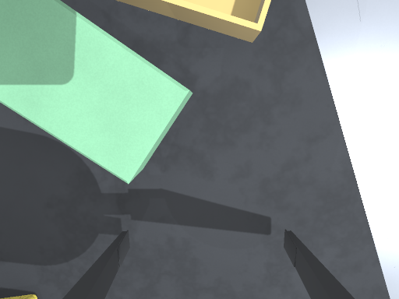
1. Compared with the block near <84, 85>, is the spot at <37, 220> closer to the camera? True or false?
False.
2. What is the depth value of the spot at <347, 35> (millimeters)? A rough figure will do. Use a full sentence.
From the viewpoint of this photo, the spot at <347, 35> is 127 mm away.
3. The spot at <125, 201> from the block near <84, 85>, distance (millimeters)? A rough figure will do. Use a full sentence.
Measured point to point, the spot at <125, 201> and the block near <84, 85> are 73 mm apart.
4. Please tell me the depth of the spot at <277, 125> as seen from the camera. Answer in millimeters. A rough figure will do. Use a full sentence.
The camera sees the spot at <277, 125> at a depth of 136 mm.
